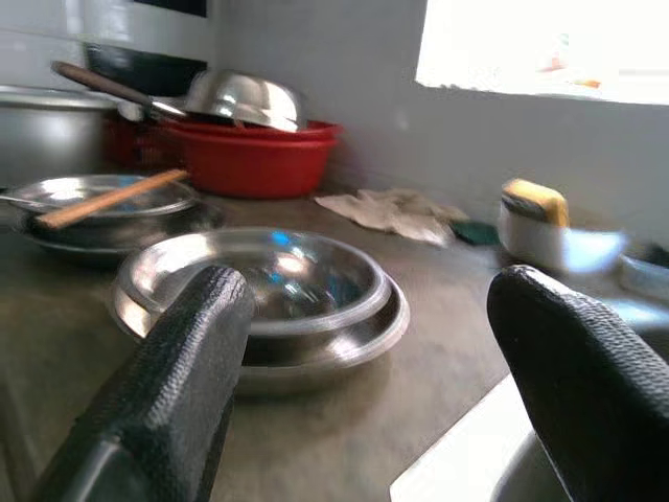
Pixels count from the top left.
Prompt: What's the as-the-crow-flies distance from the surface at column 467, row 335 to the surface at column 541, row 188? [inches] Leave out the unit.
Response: 8.8

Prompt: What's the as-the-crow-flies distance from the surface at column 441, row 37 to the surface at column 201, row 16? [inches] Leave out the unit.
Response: 23.9

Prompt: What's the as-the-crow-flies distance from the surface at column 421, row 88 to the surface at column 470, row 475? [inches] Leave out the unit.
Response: 24.6

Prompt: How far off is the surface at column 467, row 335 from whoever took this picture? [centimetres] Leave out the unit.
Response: 32.5

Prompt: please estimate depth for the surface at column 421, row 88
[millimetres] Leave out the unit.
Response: 699

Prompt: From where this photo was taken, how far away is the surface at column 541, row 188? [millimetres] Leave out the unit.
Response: 457

